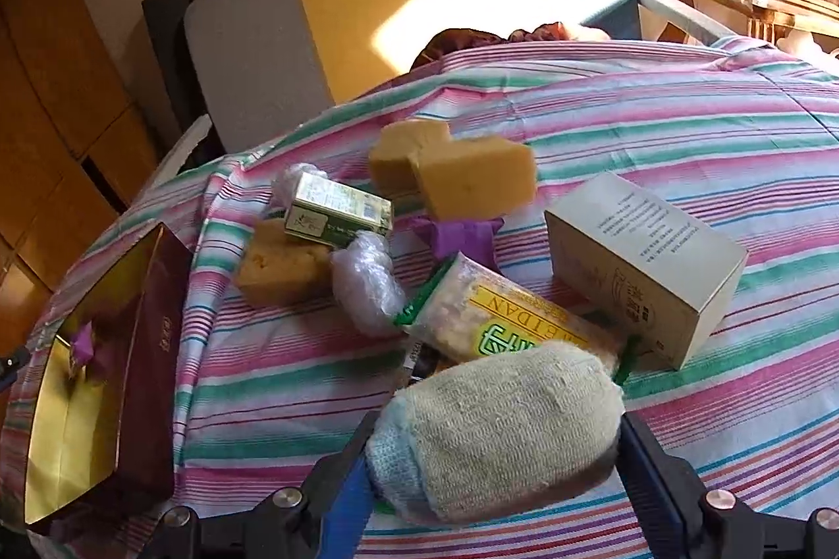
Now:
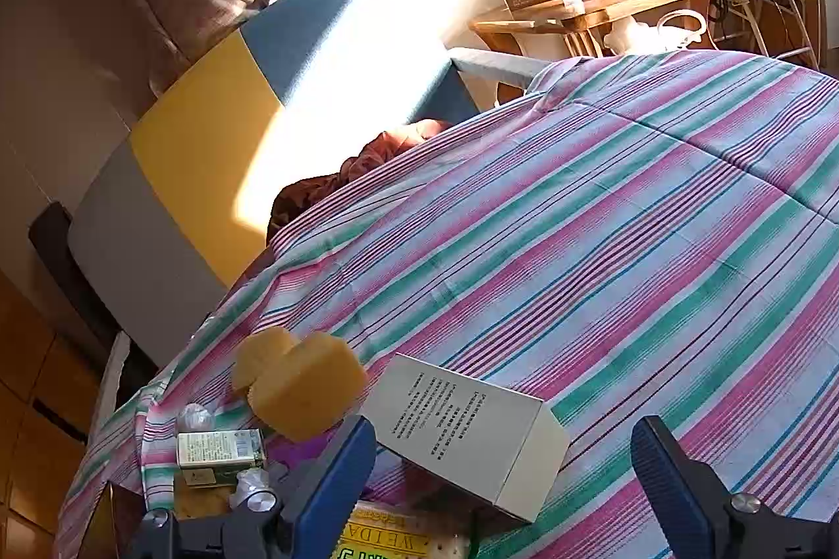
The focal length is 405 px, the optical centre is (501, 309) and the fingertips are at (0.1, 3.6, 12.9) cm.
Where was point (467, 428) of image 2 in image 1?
[679, 247]
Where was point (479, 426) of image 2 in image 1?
[690, 250]
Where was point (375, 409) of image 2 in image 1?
[574, 206]
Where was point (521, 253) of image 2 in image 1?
[701, 159]
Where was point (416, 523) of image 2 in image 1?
[577, 327]
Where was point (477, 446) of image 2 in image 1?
[688, 262]
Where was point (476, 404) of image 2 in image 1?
[689, 232]
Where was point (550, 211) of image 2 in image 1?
[730, 141]
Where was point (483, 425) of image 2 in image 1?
[695, 248]
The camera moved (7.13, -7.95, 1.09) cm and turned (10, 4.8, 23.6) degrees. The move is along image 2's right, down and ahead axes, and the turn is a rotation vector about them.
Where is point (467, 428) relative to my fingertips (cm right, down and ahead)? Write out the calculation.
Match in image 1: (679, 247)
Lens distortion: too large to triangulate
Estimated depth ~ 17.5 cm
Right of the camera ~ -1.5 cm
Down from the camera ~ 5.3 cm
Offset = (right, down, depth) - fingertips = (-1.5, 5.3, 17.5) - (0.1, 3.6, 12.9) = (-1.6, 1.7, 4.6) cm
Between the fingers? no
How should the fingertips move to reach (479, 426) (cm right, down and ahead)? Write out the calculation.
Match in image 1: (690, 250)
Lens distortion: too large to triangulate
Estimated depth ~ 17.3 cm
Right of the camera ~ -1.0 cm
Down from the camera ~ 5.2 cm
Offset = (right, down, depth) - fingertips = (-1.0, 5.2, 17.3) - (0.1, 3.6, 12.9) = (-1.1, 1.6, 4.4) cm
Between the fingers? no
